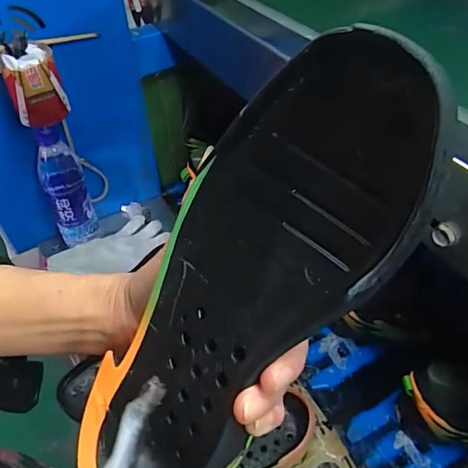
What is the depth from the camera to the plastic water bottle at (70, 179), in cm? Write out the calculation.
Edge pixels: (43, 128), (84, 242)
Real size across the line of sight ≈ 18.8 cm
Size in pixels = √((84 - 43)² + (242 - 128)²) = 121 px
Focal length ≈ 440 px
Depth = focal length · real size / size in pixels = 440 · 18.8 / 121 = 68.4 cm
